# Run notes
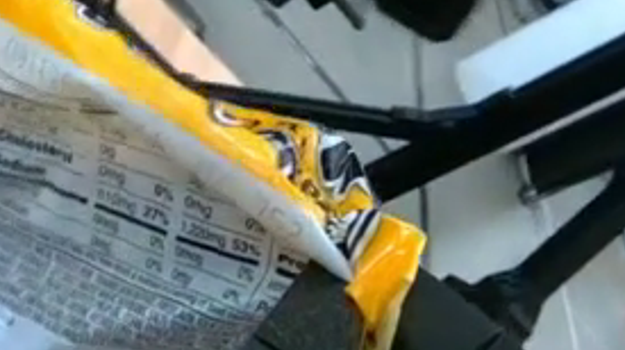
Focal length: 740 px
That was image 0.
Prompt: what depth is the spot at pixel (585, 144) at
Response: 487.4 cm

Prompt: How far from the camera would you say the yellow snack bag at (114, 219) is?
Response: 10.3 cm

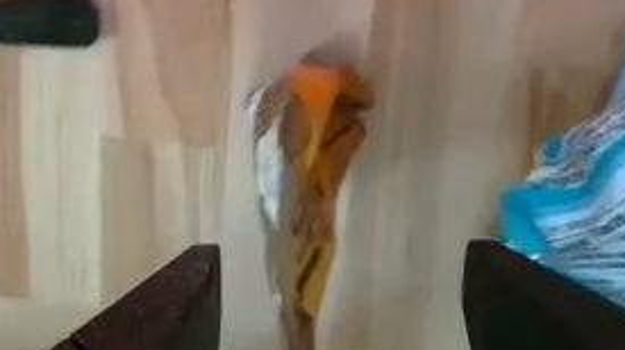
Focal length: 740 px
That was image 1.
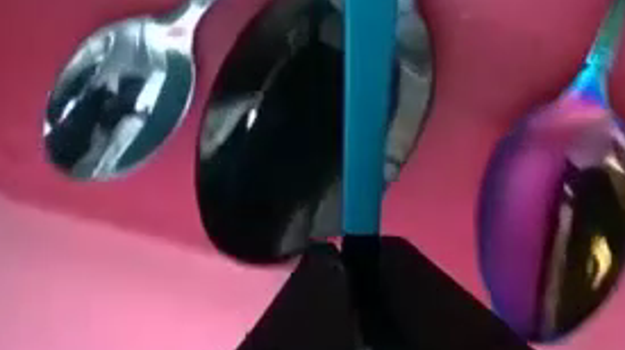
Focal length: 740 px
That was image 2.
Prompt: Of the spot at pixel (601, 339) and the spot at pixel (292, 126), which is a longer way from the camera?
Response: the spot at pixel (601, 339)

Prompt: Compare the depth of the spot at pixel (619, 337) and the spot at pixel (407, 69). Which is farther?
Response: the spot at pixel (619, 337)

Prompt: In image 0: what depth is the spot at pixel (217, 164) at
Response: 9.5 cm

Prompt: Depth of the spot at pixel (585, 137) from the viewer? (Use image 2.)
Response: 15.3 cm

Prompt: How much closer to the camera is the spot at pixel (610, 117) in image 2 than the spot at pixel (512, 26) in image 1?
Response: 7.9 cm

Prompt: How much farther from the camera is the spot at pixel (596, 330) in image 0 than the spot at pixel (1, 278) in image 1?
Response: 450.7 cm

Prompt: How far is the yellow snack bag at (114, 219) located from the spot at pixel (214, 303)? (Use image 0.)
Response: 1.8 cm

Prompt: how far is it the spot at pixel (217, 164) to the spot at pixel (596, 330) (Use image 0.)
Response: 511.2 cm

